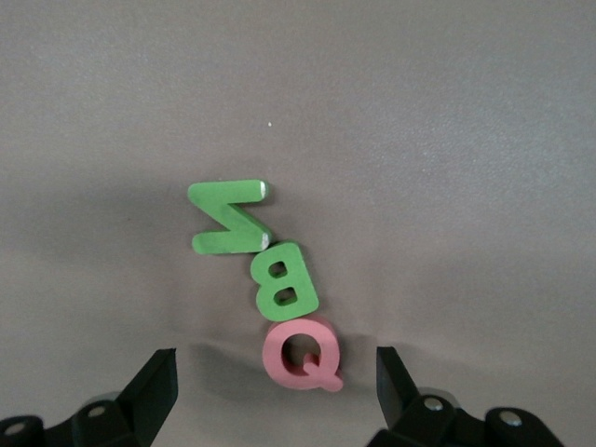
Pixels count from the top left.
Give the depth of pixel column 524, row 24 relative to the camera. 0.14 metres
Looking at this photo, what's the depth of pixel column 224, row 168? 0.15 metres
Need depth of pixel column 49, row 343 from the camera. 0.16 metres
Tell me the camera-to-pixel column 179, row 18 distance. 0.15 metres
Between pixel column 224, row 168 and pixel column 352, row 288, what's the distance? 0.08 metres
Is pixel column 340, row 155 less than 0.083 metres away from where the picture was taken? nope
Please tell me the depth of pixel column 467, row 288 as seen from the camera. 0.16 metres
